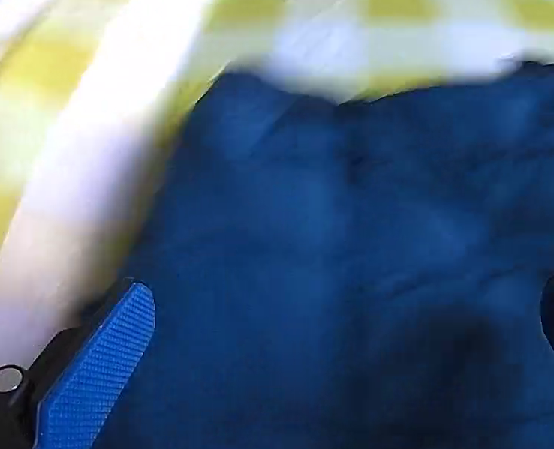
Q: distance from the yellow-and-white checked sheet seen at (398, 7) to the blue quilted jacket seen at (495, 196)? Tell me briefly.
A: Estimated: 202 mm.
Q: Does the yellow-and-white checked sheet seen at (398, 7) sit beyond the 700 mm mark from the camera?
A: No
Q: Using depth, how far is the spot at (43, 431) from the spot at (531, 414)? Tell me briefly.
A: About 117 mm apart.
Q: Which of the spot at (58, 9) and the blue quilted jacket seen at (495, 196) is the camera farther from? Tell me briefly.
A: the spot at (58, 9)
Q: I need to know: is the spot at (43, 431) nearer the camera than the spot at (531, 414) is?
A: Yes
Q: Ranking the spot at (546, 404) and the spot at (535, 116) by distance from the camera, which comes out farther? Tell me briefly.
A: The spot at (535, 116) is the farther one.
